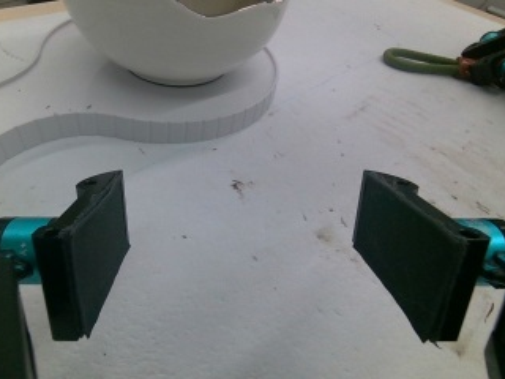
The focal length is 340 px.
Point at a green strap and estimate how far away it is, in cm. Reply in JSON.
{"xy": [409, 60], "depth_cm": 31.5}
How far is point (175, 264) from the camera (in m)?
0.150
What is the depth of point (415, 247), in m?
0.080
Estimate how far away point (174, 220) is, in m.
0.166
